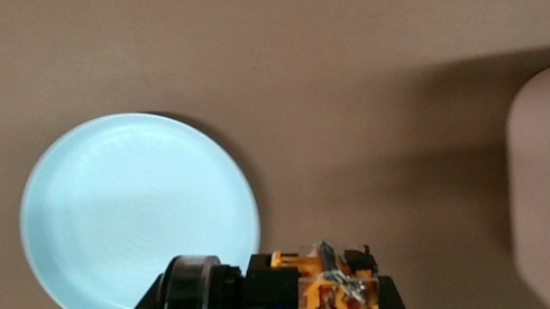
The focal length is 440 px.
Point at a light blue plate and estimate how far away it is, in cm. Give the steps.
Location: (133, 191)
Opposite edges: (25, 250), (239, 168)
Span in pixels = sqrt((239 - 25)^2 + (250 - 168)^2) = 229 px
Actual span ≈ 17.8 cm
Depth = focal length * actual span / span in pixels = 440 * 17.8 / 229 = 34.2 cm
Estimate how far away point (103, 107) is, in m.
0.34
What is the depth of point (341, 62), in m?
0.34
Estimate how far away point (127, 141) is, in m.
0.34
